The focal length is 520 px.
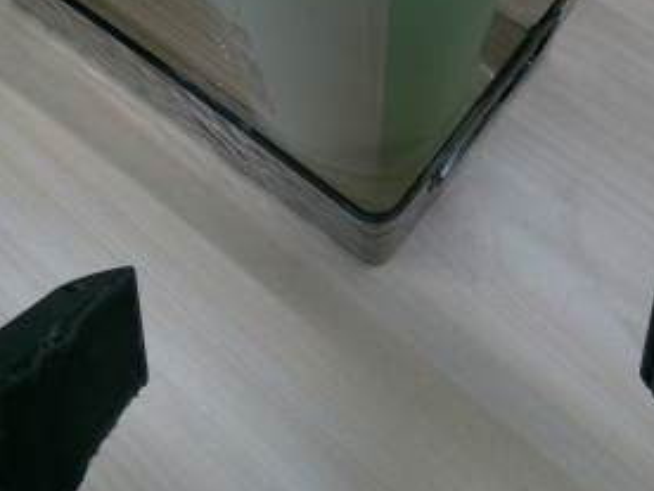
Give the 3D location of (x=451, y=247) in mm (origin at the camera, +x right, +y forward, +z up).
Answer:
(58, 239, -1)

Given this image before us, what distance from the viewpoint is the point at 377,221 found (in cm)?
17.9

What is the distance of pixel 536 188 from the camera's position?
24.3 centimetres

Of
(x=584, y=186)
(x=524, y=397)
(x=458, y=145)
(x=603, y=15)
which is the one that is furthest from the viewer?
(x=603, y=15)

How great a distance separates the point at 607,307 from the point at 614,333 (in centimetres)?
1.2

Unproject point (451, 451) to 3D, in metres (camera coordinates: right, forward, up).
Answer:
(0.054, 0.218, -0.089)

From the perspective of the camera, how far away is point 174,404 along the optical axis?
0.231 metres

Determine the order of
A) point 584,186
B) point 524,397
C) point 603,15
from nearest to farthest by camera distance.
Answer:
point 524,397 → point 584,186 → point 603,15

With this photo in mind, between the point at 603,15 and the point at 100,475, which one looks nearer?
the point at 100,475

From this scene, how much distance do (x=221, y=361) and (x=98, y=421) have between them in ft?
0.523

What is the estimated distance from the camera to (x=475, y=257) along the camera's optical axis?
23.7 cm

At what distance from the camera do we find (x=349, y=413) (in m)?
0.224

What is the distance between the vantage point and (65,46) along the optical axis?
280 mm

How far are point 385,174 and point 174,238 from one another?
10.6 centimetres

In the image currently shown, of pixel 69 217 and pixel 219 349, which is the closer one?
pixel 219 349

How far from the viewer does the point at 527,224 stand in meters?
0.239

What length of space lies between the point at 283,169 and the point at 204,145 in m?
0.083

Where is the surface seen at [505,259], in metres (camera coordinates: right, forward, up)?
(0.083, 0.235, -0.007)

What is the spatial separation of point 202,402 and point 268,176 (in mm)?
104

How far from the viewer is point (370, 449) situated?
22.0 cm

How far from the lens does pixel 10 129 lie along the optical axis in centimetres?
27.0

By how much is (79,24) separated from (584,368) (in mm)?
260

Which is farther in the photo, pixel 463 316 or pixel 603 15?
pixel 603 15
